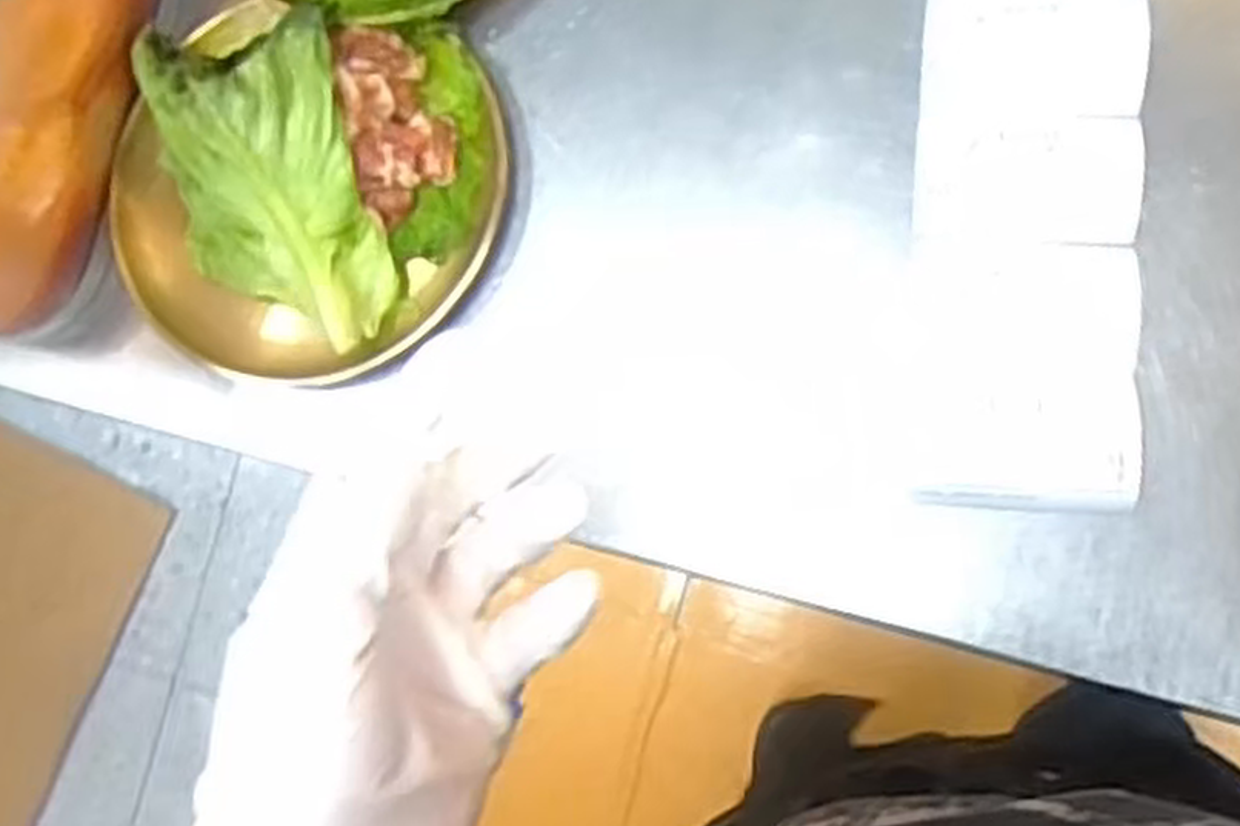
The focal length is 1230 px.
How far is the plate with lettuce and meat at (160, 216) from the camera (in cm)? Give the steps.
Opposite edges: (109, 185), (513, 185)
True size ≈ 15.9 cm
Apparent size = 513 - 109 = 404 px
Distance from the camera = focal length * true size / apparent size = 1230 * 15.9 / 404 = 48.4 cm
